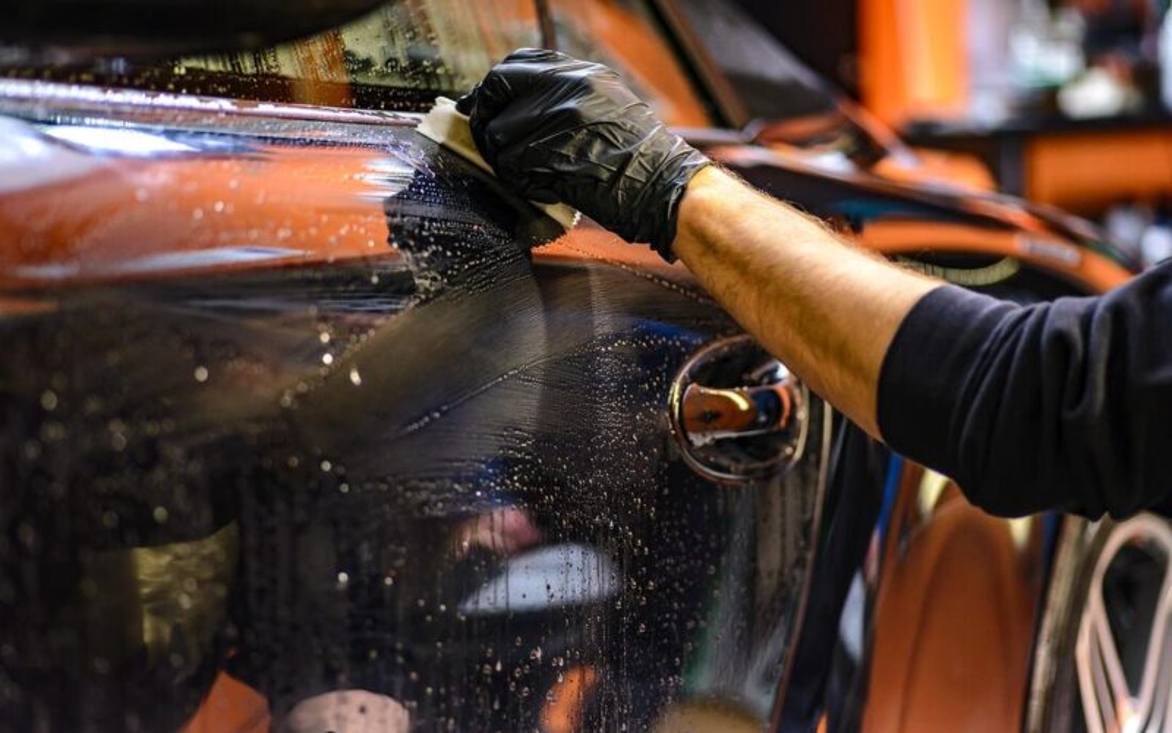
Question: How far apart are the black nitrile glove at (580, 142) and the car door handle at (739, 412) in real space, point to point, in inches?
Answer: 7.2

Question: Taking depth into account, what's the distance between the point at (494, 285) and the point at (614, 428), in inches?
Answer: 4.6

Question: Estimate the camera's range to the black nitrile glove at (580, 142). [inches]
Answer: 47.6

Question: So how far away from us is the car door handle at (739, 412) in this picture, in inches?
Answer: 48.8

Question: From the camera, how far is the point at (614, 428), in inches?
Answer: 45.4

